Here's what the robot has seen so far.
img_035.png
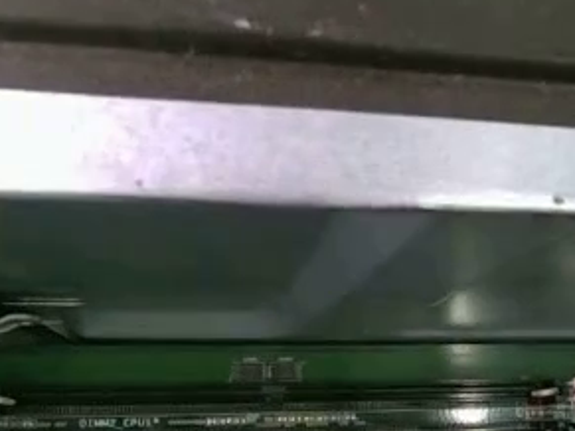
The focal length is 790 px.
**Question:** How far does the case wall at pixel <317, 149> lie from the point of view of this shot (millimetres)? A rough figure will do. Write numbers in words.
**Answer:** Fifty-one millimetres

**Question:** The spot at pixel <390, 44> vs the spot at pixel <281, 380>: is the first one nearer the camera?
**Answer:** Yes

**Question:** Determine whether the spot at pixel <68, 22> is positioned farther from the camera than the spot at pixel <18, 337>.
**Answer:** No

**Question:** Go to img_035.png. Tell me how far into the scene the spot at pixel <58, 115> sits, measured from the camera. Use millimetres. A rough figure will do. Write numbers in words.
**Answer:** Fifty millimetres

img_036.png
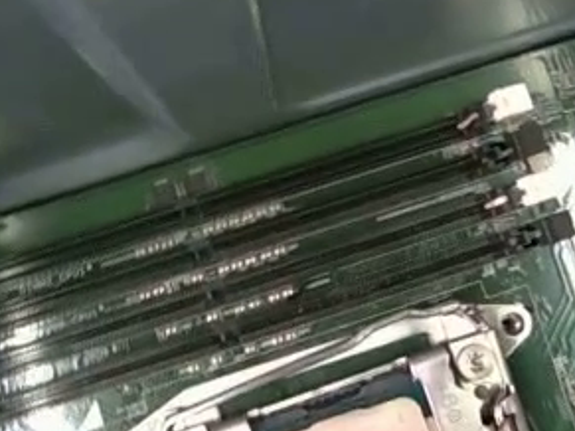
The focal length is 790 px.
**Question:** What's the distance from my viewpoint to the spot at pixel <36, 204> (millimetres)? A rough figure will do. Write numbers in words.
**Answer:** One hundred ninety-four millimetres

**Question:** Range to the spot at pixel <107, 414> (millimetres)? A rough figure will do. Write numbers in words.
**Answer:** One hundred eighty-nine millimetres

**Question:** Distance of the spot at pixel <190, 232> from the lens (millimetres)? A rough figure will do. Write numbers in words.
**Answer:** One hundred ninety-one millimetres

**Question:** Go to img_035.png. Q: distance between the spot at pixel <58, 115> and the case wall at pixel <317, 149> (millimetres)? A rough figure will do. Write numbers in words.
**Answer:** Sixteen millimetres

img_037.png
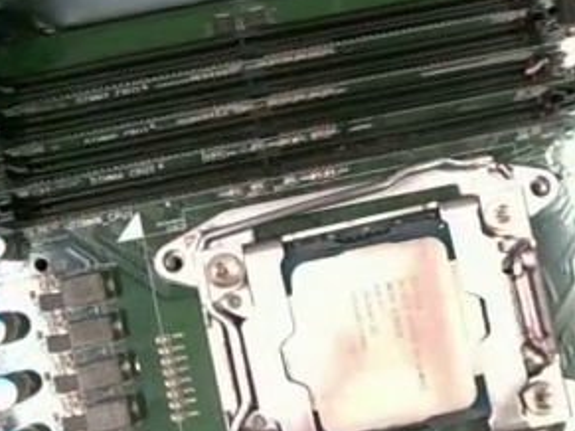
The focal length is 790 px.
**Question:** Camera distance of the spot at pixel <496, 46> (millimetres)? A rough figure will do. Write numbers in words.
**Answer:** One hundred ninety-five millimetres

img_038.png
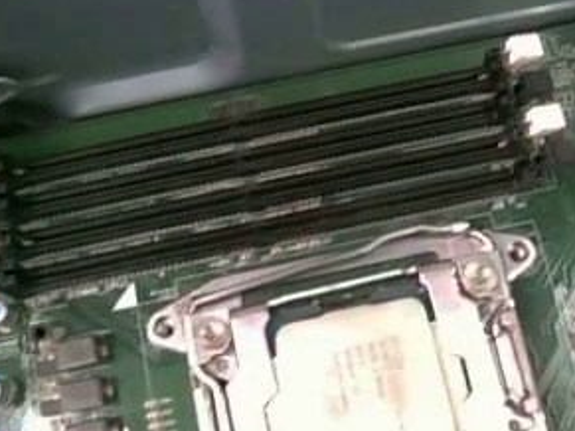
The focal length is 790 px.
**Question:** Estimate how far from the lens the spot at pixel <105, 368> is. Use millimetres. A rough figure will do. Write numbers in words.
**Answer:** Two hundred three millimetres

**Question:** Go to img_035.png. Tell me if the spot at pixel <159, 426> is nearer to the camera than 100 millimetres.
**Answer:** No

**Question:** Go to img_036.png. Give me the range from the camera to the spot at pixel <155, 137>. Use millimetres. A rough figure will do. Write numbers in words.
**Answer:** One hundred seventy-seven millimetres

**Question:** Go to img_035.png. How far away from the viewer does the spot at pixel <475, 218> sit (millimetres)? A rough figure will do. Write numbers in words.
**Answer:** Fifty-five millimetres

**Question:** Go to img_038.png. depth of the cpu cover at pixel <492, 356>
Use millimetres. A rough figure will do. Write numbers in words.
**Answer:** One hundred ninety-one millimetres

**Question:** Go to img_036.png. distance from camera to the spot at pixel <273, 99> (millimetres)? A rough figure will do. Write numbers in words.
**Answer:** One hundred seventy-five millimetres

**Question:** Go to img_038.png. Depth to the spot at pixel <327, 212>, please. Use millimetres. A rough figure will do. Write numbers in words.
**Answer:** Two hundred nine millimetres

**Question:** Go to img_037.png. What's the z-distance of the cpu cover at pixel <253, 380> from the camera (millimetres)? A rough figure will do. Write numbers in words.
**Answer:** One hundred ninety millimetres

